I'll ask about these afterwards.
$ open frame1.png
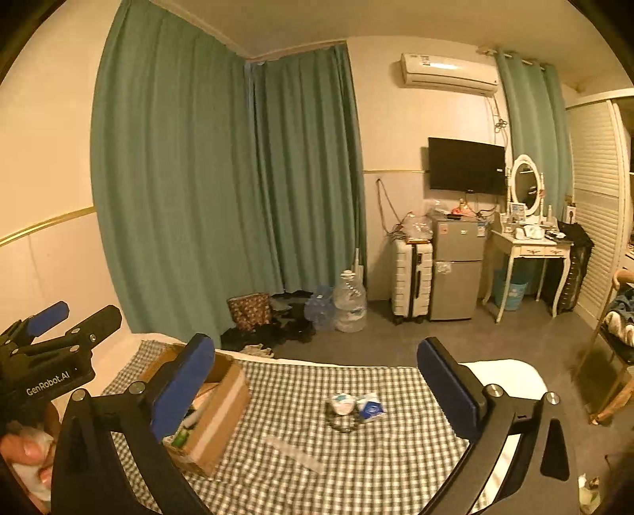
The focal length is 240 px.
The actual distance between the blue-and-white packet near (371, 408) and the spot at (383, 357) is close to 107 cm.
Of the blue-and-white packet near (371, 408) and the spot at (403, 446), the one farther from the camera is the blue-and-white packet near (371, 408).
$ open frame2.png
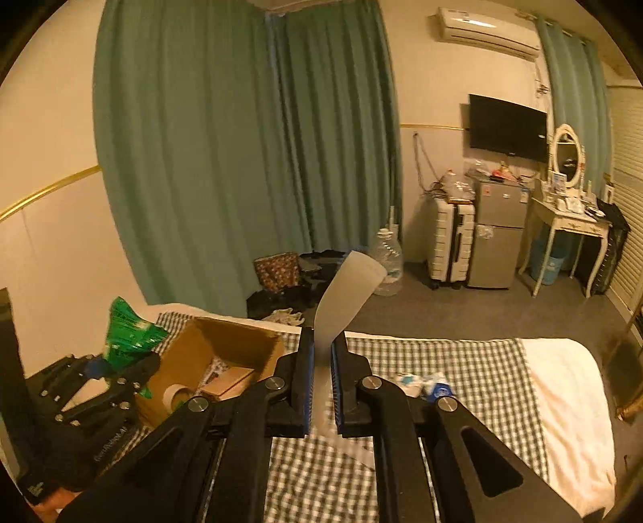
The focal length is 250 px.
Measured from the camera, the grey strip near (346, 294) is 10 cm away.
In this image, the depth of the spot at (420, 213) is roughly 182 cm.
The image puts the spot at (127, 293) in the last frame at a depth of 66 cm.
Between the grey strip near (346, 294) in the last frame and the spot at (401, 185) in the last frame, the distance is 189 cm.
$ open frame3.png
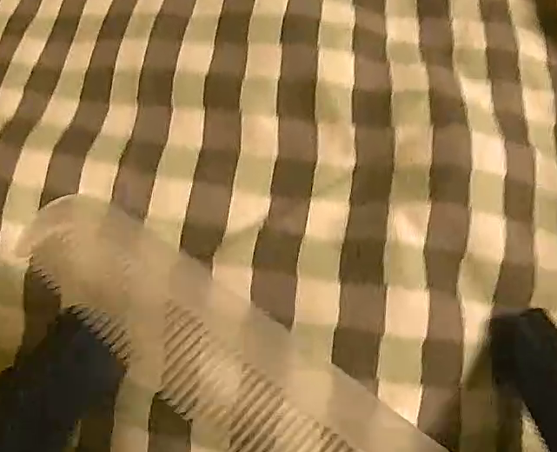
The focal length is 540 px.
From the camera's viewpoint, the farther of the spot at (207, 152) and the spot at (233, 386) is the spot at (207, 152).
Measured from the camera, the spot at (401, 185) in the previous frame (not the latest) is 176 cm away.
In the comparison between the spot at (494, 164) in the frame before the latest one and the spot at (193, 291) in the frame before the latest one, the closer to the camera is the spot at (193, 291) in the frame before the latest one.
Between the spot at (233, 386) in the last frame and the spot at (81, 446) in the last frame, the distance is 4 cm.
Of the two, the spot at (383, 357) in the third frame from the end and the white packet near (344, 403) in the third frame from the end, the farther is the spot at (383, 357) in the third frame from the end.
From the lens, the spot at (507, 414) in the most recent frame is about 10 cm away.
